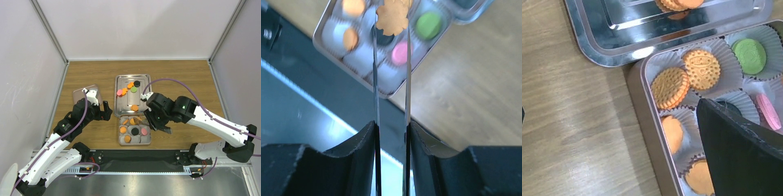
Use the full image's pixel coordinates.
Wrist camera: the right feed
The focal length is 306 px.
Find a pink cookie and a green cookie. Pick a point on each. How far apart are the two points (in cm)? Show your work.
Pink cookie: at (766, 112), depth ≈ 34.5 cm
Green cookie: at (749, 54), depth ≈ 37.3 cm
Difference across the image ≈ 6.7 cm
Depth difference = 37.3 − 34.5 = 2.8 cm
Distance = √(difference across the image² + depth difference²) = √(6.7² + 2.8²) = 7.3 cm
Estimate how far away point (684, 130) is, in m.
0.343
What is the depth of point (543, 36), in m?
0.334
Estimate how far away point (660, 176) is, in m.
0.324
